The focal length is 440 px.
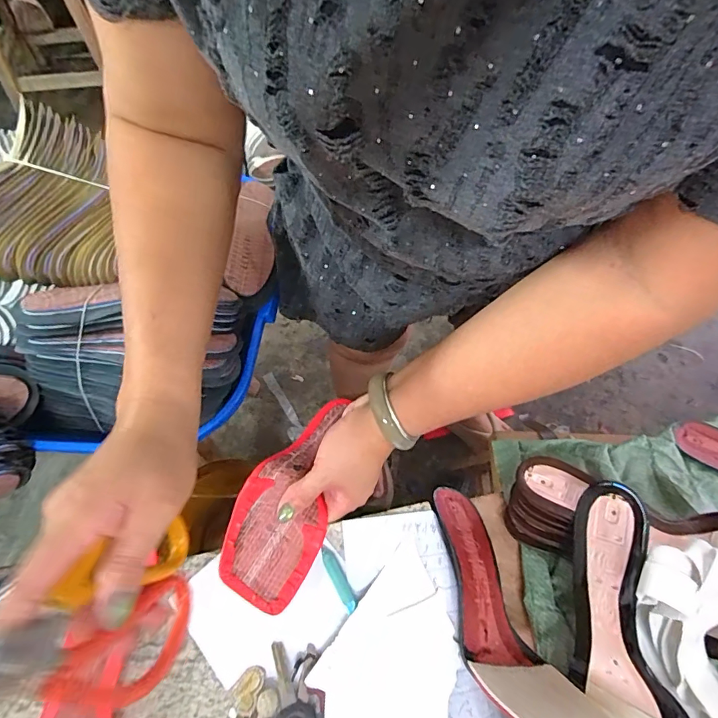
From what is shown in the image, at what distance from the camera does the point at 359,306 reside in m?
0.605

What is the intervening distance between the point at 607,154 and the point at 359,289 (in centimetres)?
37.6

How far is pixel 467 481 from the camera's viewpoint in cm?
116.3

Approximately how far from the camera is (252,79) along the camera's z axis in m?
0.200

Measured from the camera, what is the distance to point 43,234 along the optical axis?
20.60 inches

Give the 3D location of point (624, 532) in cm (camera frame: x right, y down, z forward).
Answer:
(20.1, 13.1, 33.4)

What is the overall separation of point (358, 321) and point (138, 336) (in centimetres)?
38.0

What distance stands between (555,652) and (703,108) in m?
0.431

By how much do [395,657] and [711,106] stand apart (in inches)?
15.18

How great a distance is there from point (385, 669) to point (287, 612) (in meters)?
0.090

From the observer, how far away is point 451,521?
16.92 inches

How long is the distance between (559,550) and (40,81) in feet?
6.947

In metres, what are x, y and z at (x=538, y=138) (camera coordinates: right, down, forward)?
(0.070, -0.087, 0.173)

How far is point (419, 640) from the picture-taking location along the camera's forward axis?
13.86 inches

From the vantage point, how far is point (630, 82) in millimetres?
145

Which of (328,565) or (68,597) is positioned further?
(328,565)

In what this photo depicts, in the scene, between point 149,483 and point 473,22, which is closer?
point 473,22

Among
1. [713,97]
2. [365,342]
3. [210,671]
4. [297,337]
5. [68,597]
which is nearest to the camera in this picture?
[713,97]

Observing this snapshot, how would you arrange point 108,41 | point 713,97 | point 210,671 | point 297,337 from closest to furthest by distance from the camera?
1. point 713,97
2. point 108,41
3. point 210,671
4. point 297,337

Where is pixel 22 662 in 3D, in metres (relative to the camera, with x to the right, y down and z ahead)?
(-0.146, 0.132, 0.191)

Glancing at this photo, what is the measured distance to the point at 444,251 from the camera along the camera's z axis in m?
0.321

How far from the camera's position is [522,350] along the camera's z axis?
299 millimetres

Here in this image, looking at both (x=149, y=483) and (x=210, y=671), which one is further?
(x=210, y=671)
